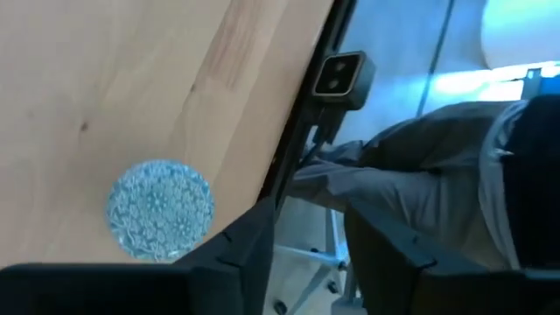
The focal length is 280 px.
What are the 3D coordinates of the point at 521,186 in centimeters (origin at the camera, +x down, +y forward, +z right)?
(5.2, 54.7, 46.8)

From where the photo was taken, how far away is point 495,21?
8.585 feet

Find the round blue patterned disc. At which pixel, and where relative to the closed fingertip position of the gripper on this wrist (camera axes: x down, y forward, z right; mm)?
(160,210), offset (11, 58, -83)

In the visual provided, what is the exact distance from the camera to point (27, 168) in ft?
0.53

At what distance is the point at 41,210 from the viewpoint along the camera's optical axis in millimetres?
166

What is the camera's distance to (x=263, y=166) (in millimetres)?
263

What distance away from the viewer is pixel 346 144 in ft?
3.57

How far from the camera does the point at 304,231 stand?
1381 millimetres

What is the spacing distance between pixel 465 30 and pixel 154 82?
3006 millimetres

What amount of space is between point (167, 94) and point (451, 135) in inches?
27.94

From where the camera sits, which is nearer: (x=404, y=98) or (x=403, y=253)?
(x=403, y=253)

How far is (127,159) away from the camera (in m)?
0.19

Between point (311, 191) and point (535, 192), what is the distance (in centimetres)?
56.1

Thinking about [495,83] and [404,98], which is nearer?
[404,98]

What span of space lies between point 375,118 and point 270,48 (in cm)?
163.2

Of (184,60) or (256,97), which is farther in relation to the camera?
(256,97)

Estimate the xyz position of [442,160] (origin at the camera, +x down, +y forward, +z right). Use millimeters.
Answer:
(1, 705, 400)

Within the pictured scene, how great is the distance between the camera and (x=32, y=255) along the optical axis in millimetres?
166
